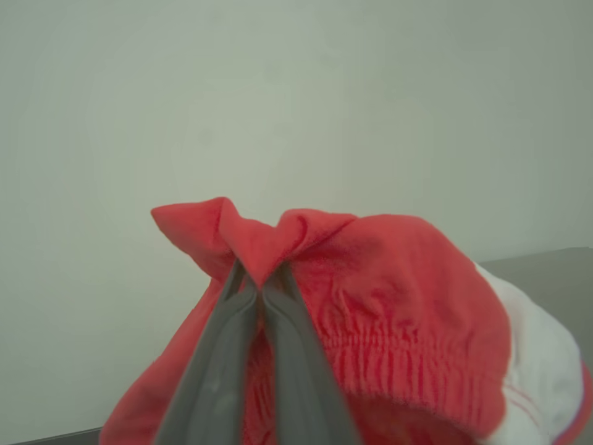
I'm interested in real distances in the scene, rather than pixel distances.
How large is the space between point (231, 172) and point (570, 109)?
72.4 centimetres

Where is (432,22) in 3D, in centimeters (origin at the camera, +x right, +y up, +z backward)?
(22.5, 33.3, -53.9)

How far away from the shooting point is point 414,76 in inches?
21.97

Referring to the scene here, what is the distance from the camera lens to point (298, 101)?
1.688 ft

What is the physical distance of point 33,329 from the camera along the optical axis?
0.48m

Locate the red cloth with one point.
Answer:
(390, 309)

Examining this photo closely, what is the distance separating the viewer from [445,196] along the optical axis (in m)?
0.65

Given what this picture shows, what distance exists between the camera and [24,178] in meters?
0.43

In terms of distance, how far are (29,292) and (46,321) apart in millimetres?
60

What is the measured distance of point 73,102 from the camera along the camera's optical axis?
1.376ft

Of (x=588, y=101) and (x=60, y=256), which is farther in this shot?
(x=588, y=101)

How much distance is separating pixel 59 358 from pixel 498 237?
3.168ft

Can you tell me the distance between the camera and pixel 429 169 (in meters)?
0.62

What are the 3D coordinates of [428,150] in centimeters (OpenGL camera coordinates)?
(25.3, 13.7, -61.0)

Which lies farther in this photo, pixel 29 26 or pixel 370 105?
pixel 370 105

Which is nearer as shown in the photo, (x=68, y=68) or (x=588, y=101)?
(x=68, y=68)

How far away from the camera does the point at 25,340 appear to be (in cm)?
48.2

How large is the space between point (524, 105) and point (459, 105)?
157 mm
